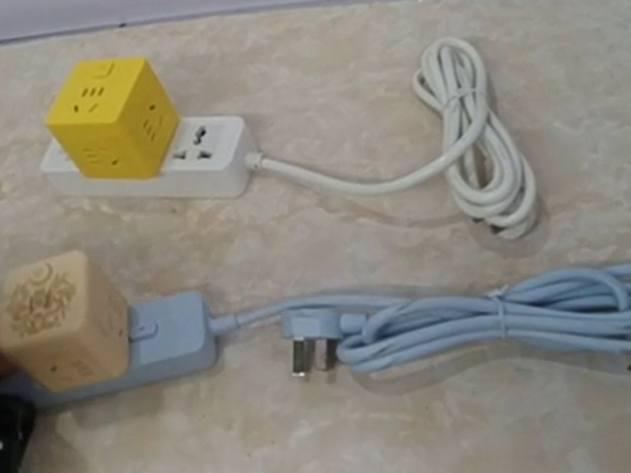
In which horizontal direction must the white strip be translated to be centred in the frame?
right
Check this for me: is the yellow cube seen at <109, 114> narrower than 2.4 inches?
No.
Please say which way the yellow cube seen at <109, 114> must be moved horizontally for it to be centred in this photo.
right
